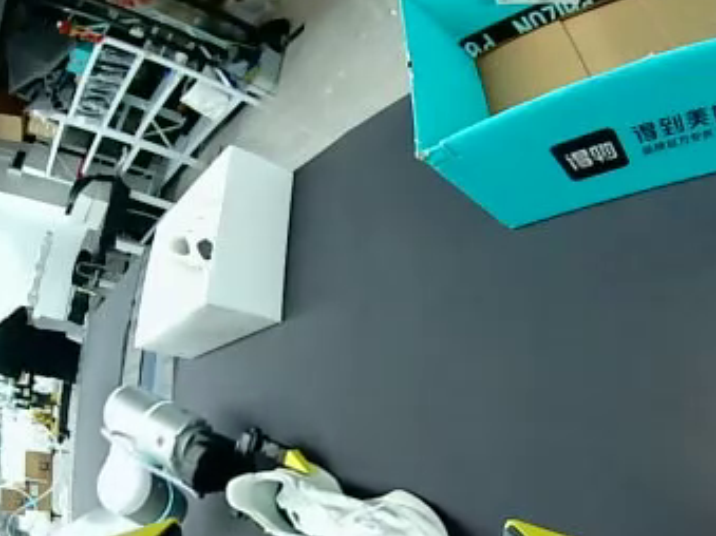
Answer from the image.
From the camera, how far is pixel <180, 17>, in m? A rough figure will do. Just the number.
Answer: 3.20
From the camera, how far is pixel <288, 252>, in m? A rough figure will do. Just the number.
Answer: 0.77
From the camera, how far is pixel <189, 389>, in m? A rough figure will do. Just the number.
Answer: 0.93
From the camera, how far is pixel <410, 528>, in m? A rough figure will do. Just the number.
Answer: 0.38
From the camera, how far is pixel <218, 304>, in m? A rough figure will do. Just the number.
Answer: 0.64
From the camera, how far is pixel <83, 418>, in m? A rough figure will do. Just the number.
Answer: 1.95
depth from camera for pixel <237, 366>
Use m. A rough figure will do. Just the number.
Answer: 0.79
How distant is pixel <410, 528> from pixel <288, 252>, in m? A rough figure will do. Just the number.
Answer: 0.51
